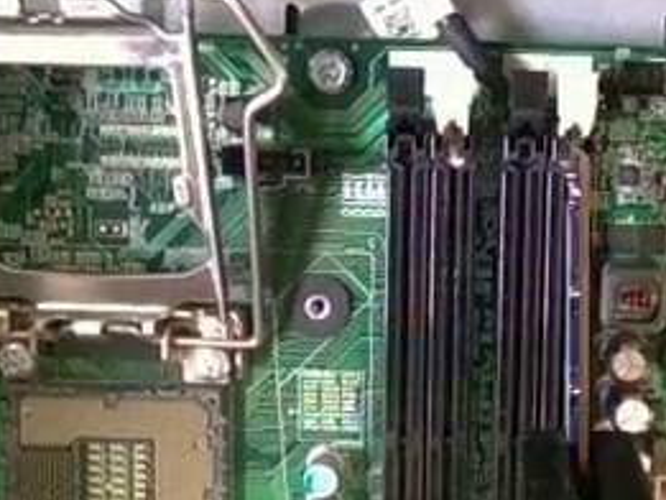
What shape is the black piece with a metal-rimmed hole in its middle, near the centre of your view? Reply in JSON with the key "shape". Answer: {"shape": "round"}
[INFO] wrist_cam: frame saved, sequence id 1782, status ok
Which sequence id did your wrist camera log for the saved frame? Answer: Sequence id 1782.
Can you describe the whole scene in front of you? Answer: I'm looking down at a green computer motherboard. On the left is a processor socket with its metal frame lifted open and a bent wire lever beside it, and to the right are long, dark, upright memory slots. Small electronic parts, screws and fine printed traces fill the space around them.
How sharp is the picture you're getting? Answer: Somewhat blurry, with soft fine detail.
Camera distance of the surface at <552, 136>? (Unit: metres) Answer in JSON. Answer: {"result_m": 0.16}
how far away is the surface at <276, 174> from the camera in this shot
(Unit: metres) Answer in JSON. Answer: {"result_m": 0.19}
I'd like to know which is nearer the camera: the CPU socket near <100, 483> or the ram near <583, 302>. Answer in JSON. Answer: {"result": "ram"}
